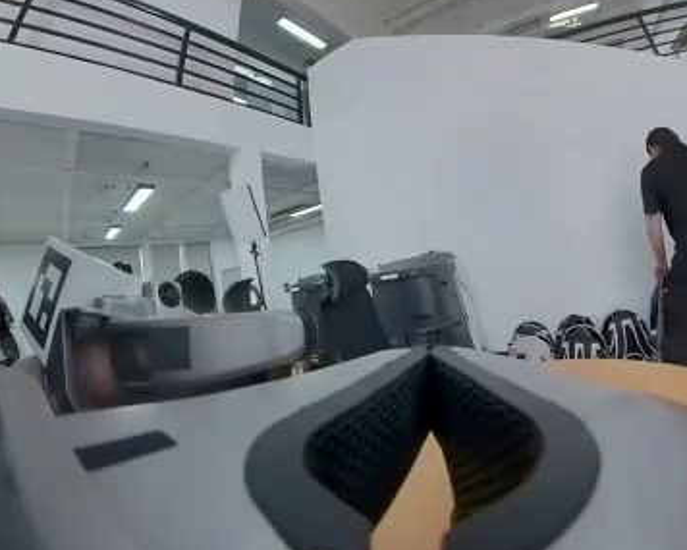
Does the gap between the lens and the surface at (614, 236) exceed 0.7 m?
yes
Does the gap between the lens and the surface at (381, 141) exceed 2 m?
yes
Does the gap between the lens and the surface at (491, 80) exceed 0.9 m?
yes
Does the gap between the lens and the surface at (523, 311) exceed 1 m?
yes
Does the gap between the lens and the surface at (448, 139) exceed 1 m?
yes
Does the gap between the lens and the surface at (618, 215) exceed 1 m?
yes
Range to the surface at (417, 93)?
approx. 2.47 m
